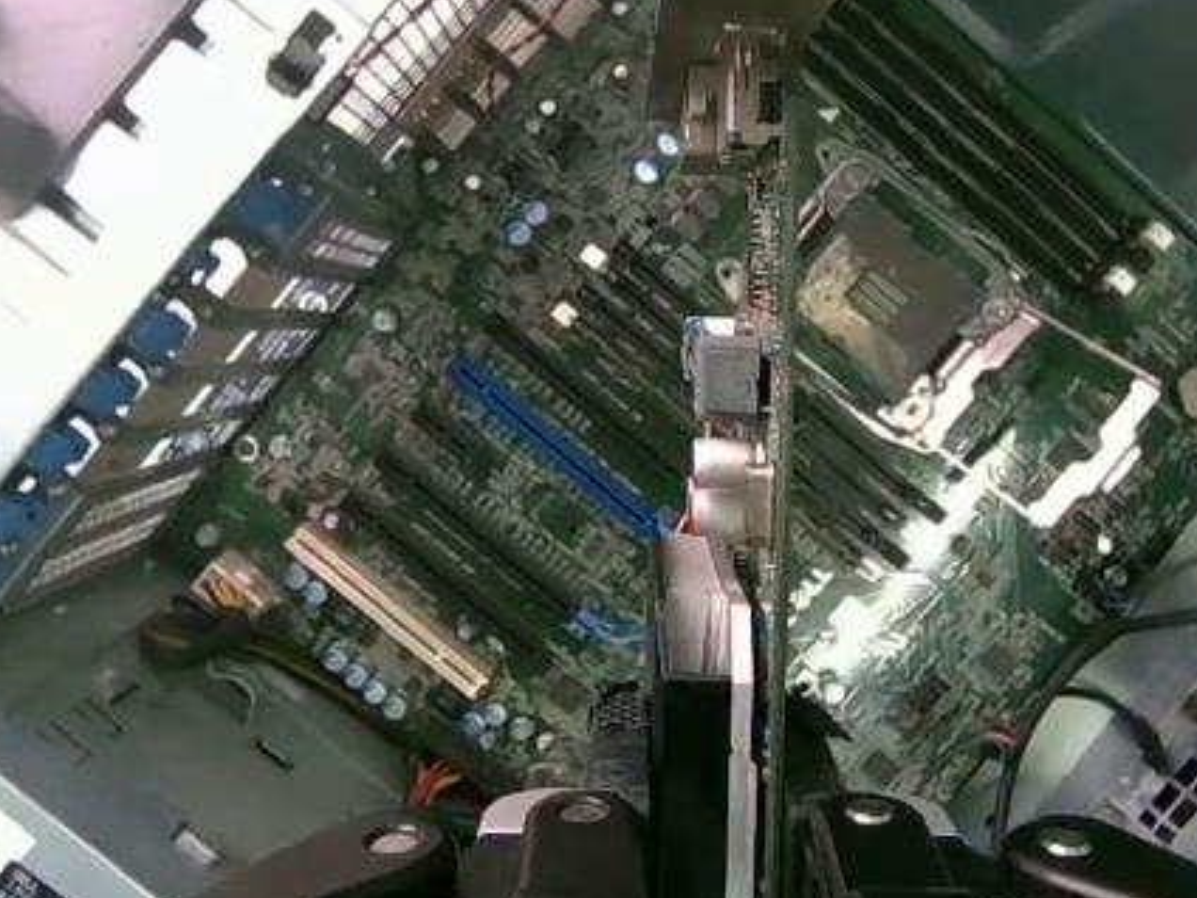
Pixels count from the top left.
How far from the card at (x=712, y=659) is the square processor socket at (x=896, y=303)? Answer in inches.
11.2 in.
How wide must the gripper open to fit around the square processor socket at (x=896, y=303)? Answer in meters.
0.057 m.
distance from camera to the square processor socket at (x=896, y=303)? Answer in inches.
15.6 in.
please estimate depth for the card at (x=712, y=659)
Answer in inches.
5.1 in.
